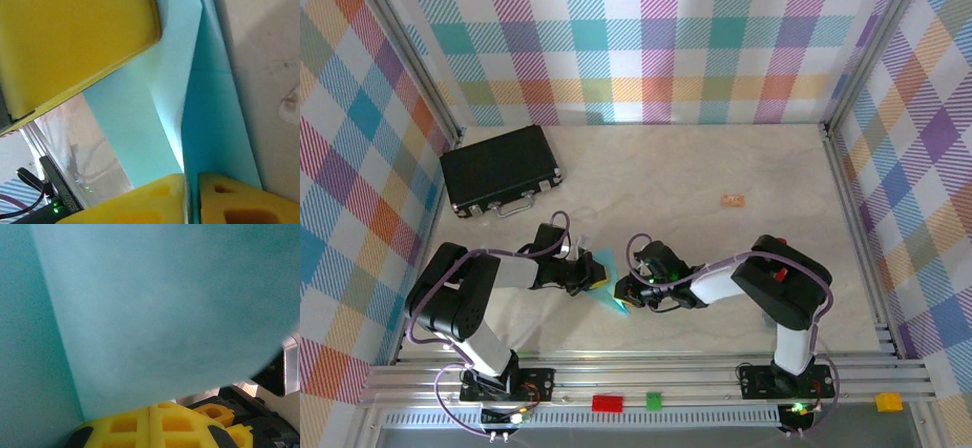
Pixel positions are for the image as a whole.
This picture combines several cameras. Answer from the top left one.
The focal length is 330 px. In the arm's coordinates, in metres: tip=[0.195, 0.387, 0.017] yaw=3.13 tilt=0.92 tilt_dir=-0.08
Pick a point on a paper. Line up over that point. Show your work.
Paper: at (212, 107)
Where the gripper would land: (211, 180)
Offset right in the picture ≈ 0.004 m
Offset up in the picture ≈ 0.027 m
Picture right, in the arm's axes = (cos(yaw), sin(yaw)) = (cos(3.13), sin(3.13)) = (-1.000, 0.012)
Picture up, in the arm's axes = (-sin(yaw), cos(yaw)) = (-0.012, -1.000)
Move = offset right * picture right + offset up * picture up = 0.004 * (-1.000, 0.012) + 0.027 * (-0.012, -1.000) = (-0.004, -0.027) m
New position = tip + move = (0.195, 0.387) + (-0.004, -0.027) = (0.191, 0.360) m
Distance to move = sqrt((-0.004)^2 + (-0.027)^2) = 0.027 m
Lined up before the move (within 0.02 m)? 0.027 >= 0.02, so no
